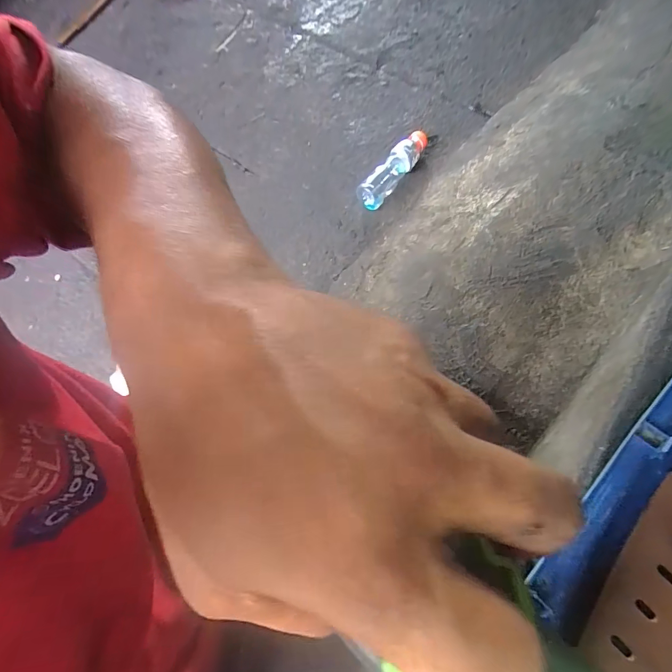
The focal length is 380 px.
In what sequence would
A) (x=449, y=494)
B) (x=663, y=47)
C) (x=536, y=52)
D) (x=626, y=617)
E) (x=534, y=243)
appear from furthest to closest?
(x=536, y=52) → (x=663, y=47) → (x=534, y=243) → (x=626, y=617) → (x=449, y=494)

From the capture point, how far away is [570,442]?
44.8 cm

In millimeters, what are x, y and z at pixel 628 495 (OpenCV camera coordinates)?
(263, 143, 338)

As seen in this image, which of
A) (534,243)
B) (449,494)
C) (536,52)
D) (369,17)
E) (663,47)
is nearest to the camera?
(449,494)

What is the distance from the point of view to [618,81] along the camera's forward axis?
27.02 inches

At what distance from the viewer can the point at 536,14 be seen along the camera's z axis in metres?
0.859

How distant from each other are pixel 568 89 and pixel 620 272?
42.4cm

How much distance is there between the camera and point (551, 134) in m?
0.667

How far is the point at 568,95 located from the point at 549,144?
0.475 ft

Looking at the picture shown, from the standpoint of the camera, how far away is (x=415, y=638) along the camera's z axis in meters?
0.070

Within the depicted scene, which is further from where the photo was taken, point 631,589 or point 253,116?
point 253,116

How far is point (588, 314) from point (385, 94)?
660 mm

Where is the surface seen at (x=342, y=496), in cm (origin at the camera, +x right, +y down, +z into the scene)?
(0.1, 3.2, 7.5)

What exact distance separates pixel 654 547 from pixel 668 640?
0.067 metres

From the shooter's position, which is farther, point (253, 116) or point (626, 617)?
point (253, 116)

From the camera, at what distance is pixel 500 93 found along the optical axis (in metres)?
0.818

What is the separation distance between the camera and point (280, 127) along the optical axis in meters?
0.900

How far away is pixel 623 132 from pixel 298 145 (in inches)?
24.90

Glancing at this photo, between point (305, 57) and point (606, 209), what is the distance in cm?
78.6

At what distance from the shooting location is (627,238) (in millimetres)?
542

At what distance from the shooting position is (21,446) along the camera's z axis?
171mm

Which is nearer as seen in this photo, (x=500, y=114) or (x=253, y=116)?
(x=500, y=114)

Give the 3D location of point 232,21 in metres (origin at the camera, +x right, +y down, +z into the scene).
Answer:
(-0.272, -0.824, 0.988)
